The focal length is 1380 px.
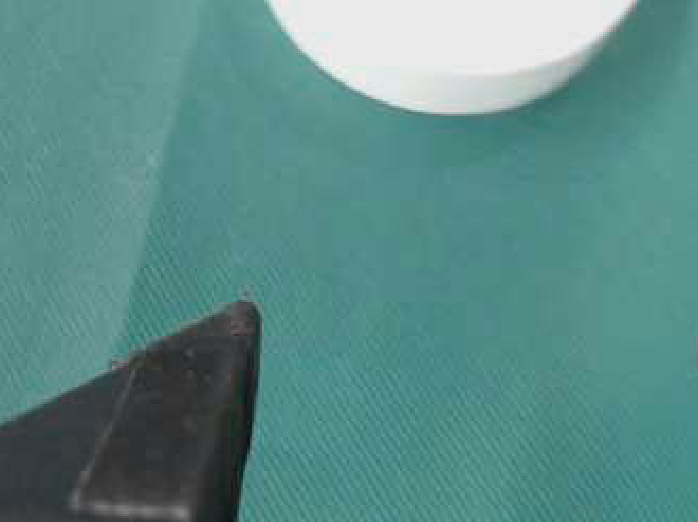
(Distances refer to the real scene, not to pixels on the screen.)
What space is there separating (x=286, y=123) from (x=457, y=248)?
40 millimetres

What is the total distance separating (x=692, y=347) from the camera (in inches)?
10.33

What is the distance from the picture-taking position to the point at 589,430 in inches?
10.01

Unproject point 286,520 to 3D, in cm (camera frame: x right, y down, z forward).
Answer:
(-1.1, 4.6, 24.1)

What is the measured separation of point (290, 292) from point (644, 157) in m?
0.075

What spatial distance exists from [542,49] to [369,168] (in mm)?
39

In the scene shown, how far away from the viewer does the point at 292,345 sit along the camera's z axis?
0.823 feet

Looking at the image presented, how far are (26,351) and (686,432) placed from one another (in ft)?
0.396

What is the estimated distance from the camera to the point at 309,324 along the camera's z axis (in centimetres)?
25.3

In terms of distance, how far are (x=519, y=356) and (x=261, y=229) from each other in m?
0.053

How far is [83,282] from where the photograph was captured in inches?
9.80

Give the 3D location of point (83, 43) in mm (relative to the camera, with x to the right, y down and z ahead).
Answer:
(-51, -42, 264)

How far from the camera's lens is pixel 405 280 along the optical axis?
25.8cm

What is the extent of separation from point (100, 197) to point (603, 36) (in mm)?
99

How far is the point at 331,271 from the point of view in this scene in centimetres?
25.7

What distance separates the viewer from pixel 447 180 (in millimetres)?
266

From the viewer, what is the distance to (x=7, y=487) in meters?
0.093

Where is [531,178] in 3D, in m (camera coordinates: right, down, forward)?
(0.035, -0.016, 0.268)
